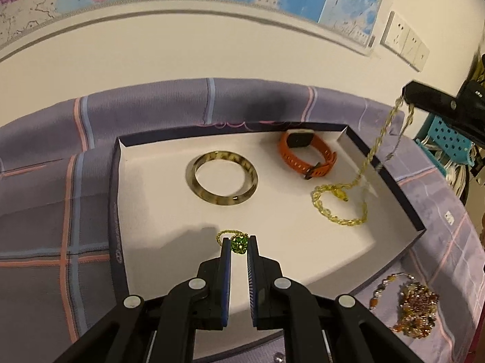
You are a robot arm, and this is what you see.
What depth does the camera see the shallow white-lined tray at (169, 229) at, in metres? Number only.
0.155

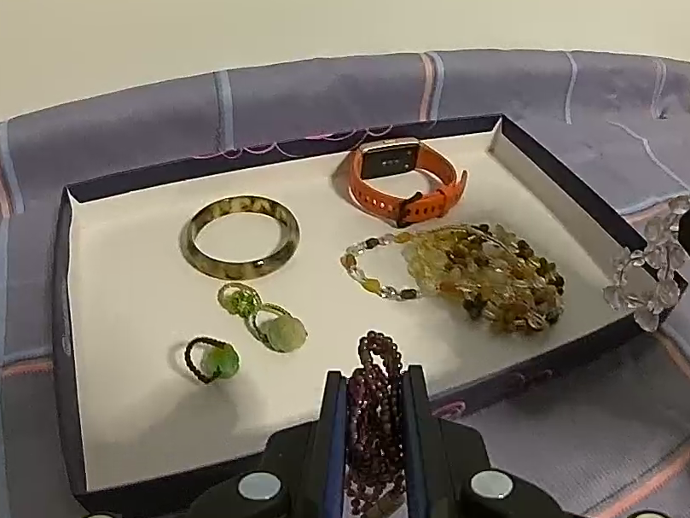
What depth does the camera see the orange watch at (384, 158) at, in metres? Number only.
0.329

